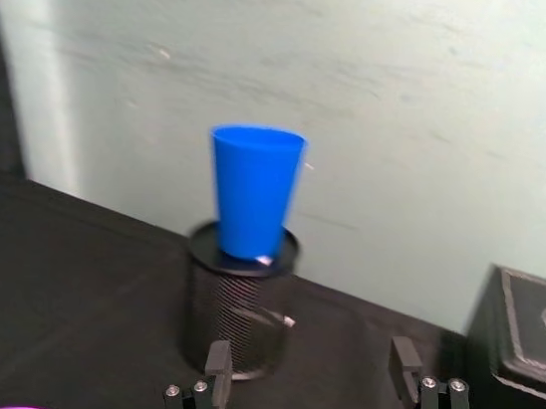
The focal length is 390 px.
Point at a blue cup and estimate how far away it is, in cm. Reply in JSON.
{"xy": [257, 157], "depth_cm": 23.3}
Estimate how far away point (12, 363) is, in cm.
28.3
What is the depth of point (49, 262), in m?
0.40
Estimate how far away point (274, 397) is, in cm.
28.7
